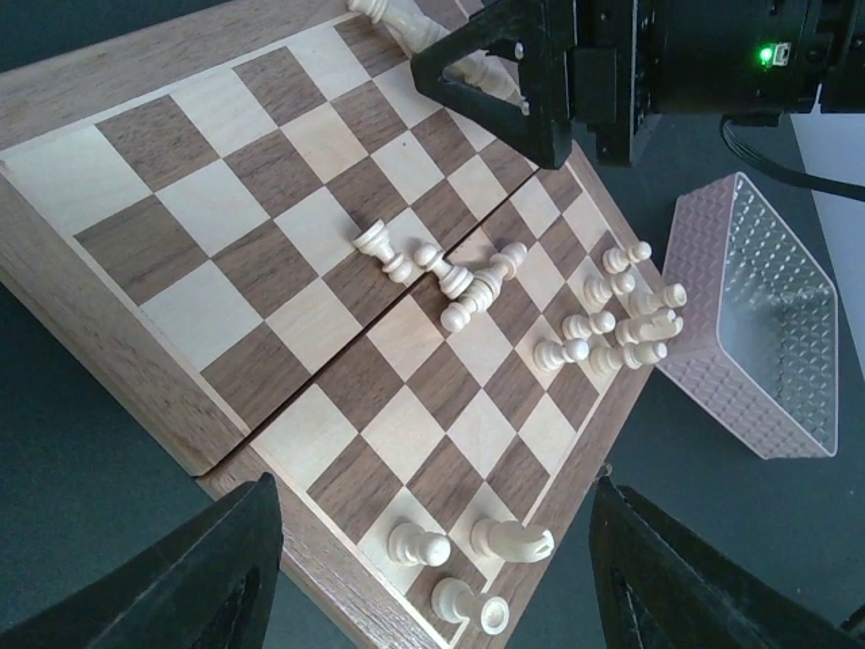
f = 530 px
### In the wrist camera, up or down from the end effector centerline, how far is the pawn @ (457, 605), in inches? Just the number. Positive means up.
-4.5

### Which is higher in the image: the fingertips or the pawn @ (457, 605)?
the fingertips

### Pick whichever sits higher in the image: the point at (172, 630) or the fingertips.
the fingertips

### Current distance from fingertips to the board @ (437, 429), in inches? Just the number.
5.5

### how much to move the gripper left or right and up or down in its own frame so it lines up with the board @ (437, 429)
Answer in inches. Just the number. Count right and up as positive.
(-0.1, -2.8)

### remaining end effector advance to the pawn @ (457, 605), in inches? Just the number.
2.6

